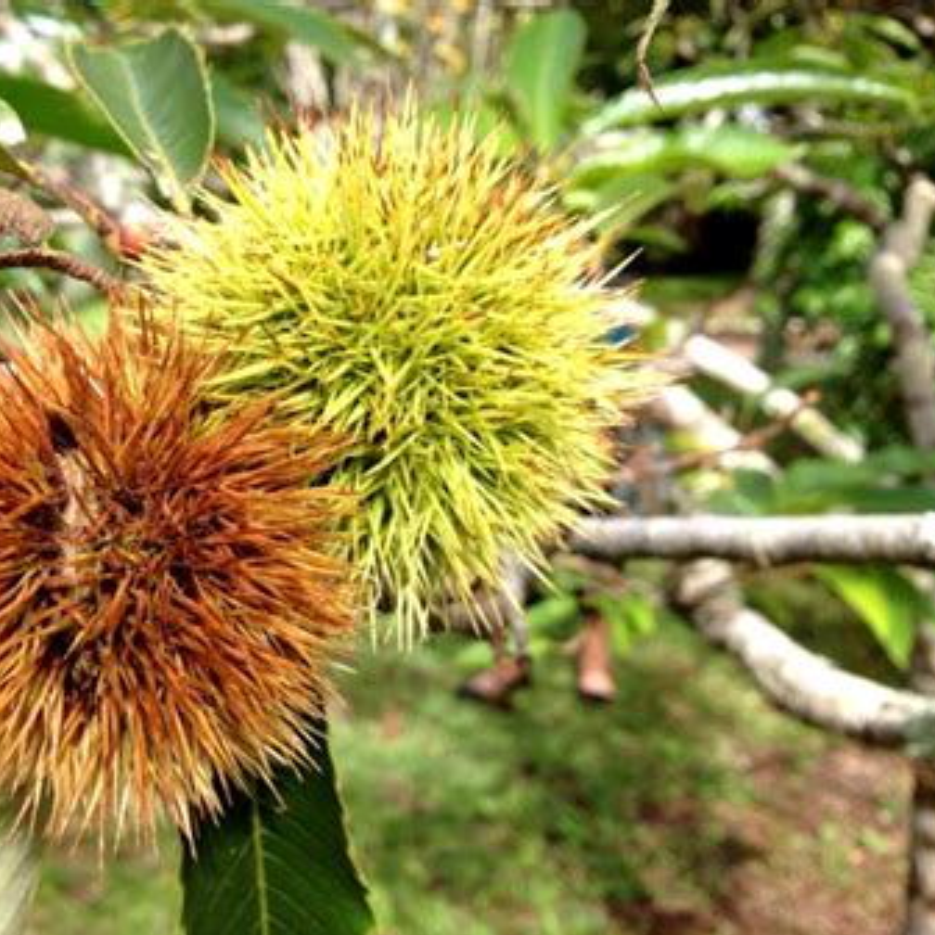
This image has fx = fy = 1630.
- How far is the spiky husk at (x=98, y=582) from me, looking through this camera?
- 8.9 inches
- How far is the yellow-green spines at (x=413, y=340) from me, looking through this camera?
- 9.3 inches
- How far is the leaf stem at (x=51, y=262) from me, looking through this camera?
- 9.1 inches
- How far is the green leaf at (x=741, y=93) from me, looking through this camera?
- 14.3 inches
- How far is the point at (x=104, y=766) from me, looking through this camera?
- 9.0 inches
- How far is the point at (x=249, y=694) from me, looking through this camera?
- 9.0 inches
